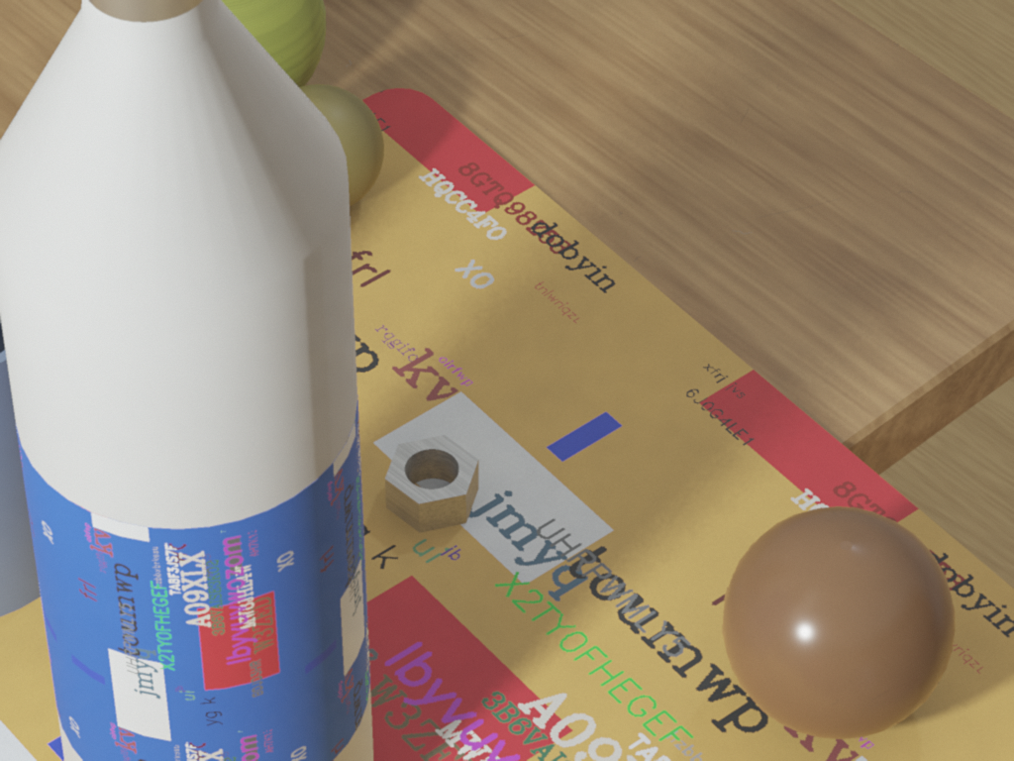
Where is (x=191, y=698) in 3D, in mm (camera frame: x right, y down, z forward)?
(-83, 83, 945)

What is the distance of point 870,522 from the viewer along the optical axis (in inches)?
40.17

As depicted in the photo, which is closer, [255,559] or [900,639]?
[255,559]

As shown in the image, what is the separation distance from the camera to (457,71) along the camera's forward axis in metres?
1.253

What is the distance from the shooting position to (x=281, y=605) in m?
0.929

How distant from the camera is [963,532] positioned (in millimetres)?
2348

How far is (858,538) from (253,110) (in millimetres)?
258

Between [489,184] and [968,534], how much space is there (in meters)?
1.189

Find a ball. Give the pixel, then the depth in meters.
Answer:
[839, 622], 1.001 meters

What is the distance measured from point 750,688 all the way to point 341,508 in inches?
6.16

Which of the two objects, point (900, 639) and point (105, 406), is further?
point (900, 639)

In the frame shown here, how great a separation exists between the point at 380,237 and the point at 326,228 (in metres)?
0.335

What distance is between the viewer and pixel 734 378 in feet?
3.767

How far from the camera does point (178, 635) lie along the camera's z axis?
0.927 meters

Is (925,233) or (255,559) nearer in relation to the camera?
(255,559)

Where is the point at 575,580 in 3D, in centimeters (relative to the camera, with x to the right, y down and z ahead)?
(2.1, 6.0, 108.9)

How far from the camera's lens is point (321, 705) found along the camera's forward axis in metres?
0.970

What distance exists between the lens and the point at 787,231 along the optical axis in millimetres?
1197
